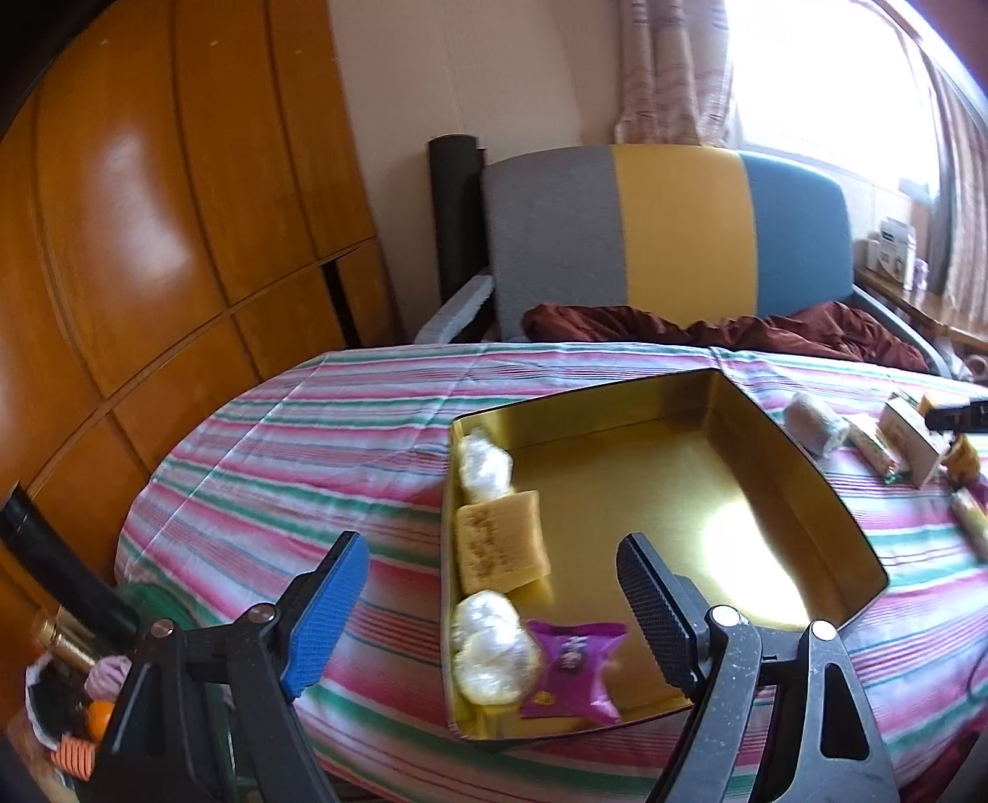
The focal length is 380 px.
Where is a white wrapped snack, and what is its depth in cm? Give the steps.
Location: (486, 471)
Edge pixels: (459, 467), (512, 463)
Size in the image = √((512 − 459)² + (467 − 463)²) = 53 px
Physical size ≈ 4.5 cm
Distance = focal length × physical size / size in the image = 380 × 4.5 / 53 = 32.3 cm
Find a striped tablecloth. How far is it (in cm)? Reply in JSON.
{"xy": [308, 445], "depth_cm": 46.6}
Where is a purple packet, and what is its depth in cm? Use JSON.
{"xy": [577, 671], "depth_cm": 16.4}
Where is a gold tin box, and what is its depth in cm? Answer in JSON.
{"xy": [709, 494], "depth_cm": 28.1}
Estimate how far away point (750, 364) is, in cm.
42.7
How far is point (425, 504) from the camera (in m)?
0.343
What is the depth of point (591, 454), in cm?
35.1
